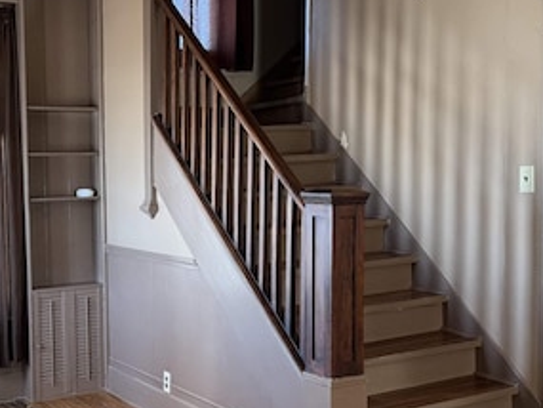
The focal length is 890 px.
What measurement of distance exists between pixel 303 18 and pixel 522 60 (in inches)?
84.0

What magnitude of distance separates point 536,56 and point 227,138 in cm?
145

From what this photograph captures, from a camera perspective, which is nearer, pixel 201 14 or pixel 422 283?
pixel 422 283

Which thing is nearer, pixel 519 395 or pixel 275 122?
pixel 519 395

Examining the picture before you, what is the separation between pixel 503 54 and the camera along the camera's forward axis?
417 centimetres

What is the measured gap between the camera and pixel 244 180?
4.35m

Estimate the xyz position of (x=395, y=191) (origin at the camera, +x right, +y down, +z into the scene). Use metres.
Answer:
(0.66, -0.06, 4.87)

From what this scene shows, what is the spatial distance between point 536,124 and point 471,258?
29.2 inches

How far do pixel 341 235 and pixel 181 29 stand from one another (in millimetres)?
1803

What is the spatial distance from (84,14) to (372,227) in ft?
7.62

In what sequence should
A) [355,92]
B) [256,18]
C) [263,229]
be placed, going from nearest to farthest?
1. [263,229]
2. [355,92]
3. [256,18]

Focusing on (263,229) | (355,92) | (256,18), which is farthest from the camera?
(256,18)

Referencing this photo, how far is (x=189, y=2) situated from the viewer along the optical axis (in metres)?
5.88

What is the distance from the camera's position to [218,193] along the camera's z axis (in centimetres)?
446

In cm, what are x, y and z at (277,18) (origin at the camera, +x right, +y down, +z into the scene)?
(3, -127, 617)

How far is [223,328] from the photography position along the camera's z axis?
14.5ft

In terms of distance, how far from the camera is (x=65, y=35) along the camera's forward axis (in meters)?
5.58

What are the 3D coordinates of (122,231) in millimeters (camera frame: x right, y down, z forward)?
(-907, 169, 5395)

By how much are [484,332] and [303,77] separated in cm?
212

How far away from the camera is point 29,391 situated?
17.5ft

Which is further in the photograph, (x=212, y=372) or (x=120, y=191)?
(x=120, y=191)

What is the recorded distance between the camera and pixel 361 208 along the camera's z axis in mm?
3555

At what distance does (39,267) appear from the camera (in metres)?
5.53
